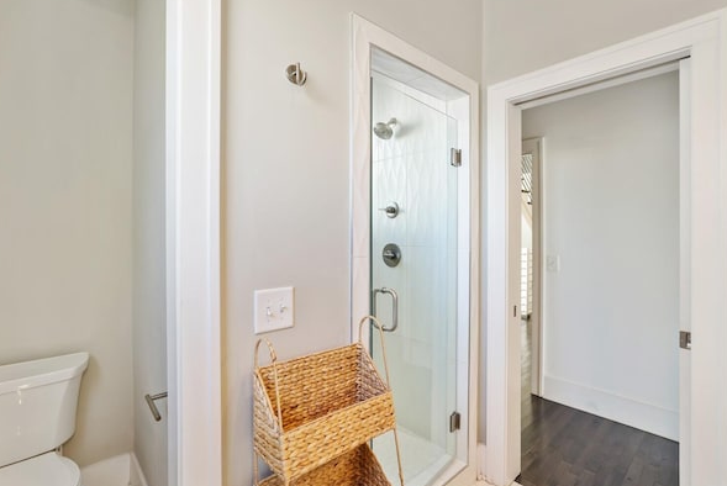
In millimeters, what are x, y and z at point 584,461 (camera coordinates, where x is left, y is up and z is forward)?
(-1335, -1319, 2089)

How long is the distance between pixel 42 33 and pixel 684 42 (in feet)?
9.31

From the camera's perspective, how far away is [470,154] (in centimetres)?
185

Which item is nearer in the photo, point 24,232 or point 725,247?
point 725,247

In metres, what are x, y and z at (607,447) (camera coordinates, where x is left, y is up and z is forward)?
(-1.58, -1.32, 2.24)

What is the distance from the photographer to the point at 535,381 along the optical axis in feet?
9.76

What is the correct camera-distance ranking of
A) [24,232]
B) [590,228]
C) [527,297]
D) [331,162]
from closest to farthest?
[331,162], [24,232], [590,228], [527,297]

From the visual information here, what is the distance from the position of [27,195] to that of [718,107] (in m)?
2.94

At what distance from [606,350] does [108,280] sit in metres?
3.35

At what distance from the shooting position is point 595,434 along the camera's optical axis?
2.37 metres

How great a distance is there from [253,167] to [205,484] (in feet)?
2.95

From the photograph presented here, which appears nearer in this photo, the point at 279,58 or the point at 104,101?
the point at 279,58

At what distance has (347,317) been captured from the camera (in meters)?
1.29

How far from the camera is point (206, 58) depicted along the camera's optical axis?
92 cm

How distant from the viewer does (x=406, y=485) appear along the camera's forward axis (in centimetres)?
166

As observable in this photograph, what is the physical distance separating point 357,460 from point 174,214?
1.09 meters

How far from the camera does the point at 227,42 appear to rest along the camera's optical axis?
98 cm

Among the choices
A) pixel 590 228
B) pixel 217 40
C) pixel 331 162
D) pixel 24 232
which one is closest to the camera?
pixel 217 40

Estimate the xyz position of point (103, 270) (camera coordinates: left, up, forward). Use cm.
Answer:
(138, -14, 184)

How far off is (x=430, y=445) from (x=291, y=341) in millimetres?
1237

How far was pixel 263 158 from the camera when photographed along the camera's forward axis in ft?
3.47

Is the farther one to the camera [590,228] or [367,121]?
[590,228]

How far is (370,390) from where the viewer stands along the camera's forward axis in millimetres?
1205
